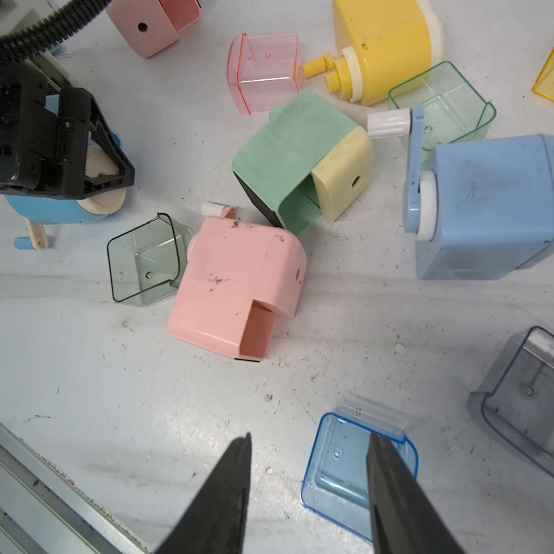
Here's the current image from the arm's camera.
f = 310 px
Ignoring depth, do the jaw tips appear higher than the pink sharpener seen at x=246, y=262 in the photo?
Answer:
no
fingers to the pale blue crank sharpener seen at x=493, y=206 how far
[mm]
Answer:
128 mm
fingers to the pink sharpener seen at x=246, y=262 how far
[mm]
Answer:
113 mm
